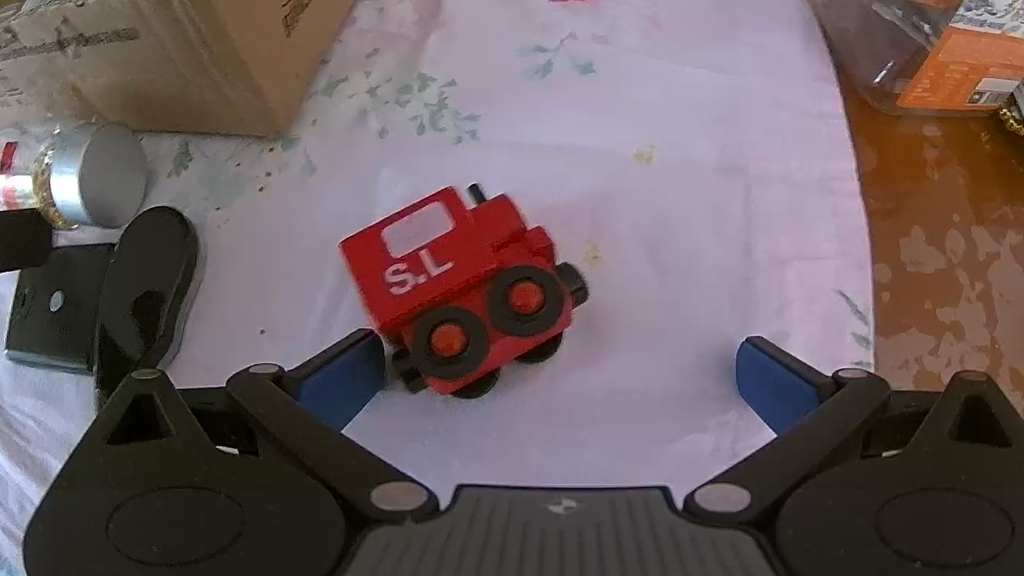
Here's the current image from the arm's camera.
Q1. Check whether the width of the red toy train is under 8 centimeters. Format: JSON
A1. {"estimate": true}

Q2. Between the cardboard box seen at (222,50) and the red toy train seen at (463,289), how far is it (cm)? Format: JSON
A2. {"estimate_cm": 10.4}

